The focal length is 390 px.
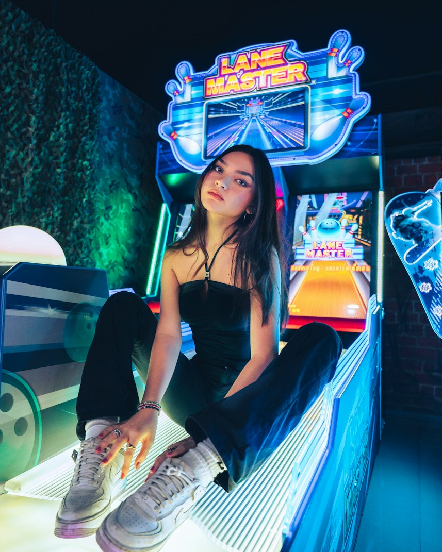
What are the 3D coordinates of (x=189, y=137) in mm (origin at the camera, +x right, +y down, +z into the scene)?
(-240, -1045, 2989)

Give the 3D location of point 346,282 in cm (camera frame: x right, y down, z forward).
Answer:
(83, 4, 261)

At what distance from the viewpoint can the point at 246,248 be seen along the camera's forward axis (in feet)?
4.42

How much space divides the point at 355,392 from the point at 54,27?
3416 millimetres

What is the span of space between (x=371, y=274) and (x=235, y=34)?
7.34 ft

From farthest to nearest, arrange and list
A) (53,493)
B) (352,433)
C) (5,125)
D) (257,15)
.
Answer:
1. (257,15)
2. (5,125)
3. (352,433)
4. (53,493)

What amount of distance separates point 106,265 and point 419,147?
2.81 m

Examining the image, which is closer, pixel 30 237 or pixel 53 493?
pixel 53 493

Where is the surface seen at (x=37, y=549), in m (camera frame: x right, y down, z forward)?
(-0.39, 0.58, 0.79)

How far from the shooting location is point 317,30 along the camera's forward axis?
3.16 meters

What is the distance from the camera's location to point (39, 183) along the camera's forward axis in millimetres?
2739

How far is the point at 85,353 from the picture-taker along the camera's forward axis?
1444mm

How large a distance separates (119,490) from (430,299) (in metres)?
2.48

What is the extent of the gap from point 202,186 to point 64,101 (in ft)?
6.92

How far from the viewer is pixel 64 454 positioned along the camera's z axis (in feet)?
4.10

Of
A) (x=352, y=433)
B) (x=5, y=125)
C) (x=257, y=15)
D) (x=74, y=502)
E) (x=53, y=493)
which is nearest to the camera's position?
(x=74, y=502)

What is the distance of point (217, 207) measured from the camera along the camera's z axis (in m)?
1.38

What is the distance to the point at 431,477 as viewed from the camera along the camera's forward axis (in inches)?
82.3

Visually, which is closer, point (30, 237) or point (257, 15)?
point (30, 237)

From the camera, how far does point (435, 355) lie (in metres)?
3.22

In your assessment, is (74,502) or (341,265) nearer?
(74,502)

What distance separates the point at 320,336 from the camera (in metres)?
1.10

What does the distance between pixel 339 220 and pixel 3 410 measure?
232cm
